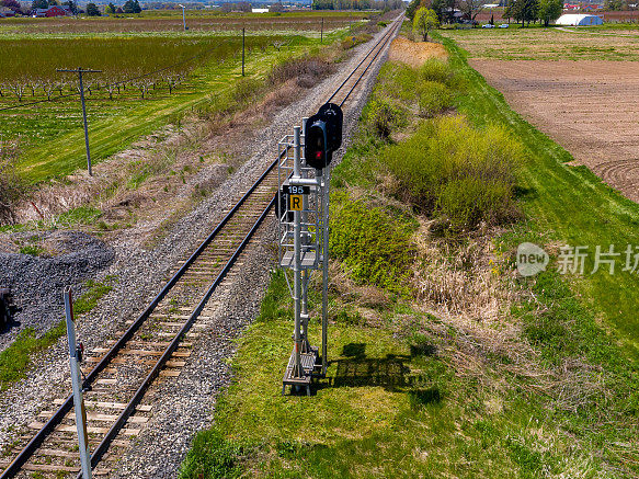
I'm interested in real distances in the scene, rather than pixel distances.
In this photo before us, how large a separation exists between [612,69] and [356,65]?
30.6 m

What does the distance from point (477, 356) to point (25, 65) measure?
70206 millimetres

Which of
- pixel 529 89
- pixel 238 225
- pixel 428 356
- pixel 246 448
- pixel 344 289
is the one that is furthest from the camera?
pixel 529 89

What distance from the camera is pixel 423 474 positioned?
989cm

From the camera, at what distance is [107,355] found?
13.1 metres

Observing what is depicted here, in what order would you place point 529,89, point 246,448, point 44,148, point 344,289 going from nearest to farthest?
point 246,448 < point 344,289 < point 44,148 < point 529,89

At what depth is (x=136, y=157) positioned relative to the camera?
33.4m

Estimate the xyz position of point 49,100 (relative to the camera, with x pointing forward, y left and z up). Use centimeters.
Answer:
(5065, 2309, 1189)

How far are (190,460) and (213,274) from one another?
7.82 meters

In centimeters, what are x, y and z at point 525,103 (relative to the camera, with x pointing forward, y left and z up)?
(4697, -1640, 1080)

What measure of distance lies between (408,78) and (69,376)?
111ft

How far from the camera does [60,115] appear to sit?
1801 inches

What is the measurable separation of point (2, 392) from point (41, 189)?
55.9 ft

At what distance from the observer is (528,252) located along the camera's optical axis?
19.4 meters

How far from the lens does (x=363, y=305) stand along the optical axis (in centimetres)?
1564

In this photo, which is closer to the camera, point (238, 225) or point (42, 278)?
point (42, 278)

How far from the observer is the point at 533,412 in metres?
11.8

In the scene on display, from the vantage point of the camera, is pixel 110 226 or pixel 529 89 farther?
pixel 529 89

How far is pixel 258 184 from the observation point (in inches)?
957

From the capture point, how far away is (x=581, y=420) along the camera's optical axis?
39.1 feet

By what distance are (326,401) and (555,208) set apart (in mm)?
15633

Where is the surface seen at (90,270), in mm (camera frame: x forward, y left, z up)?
(17654, 6906, -931)

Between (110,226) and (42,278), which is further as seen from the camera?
(110,226)
